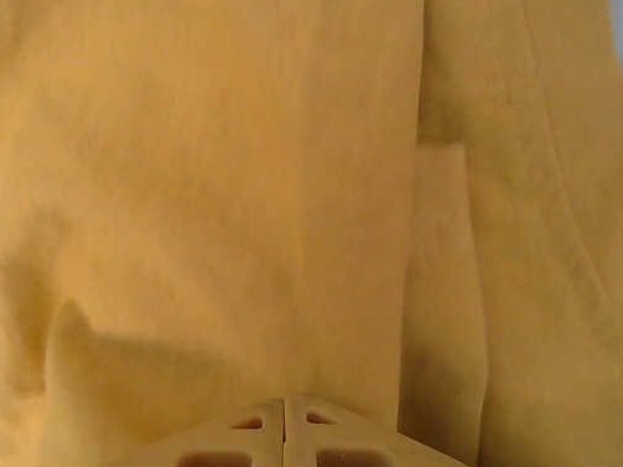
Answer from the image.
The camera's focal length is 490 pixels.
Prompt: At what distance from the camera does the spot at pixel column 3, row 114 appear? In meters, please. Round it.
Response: 0.11m

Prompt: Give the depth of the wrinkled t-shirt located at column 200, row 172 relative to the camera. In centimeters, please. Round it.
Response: 10cm

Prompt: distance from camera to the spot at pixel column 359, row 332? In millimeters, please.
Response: 99mm

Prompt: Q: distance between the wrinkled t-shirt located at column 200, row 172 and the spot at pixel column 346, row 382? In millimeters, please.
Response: 54mm

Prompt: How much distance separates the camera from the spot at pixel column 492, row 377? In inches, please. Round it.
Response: 4in

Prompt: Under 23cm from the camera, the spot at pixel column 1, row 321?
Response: Yes

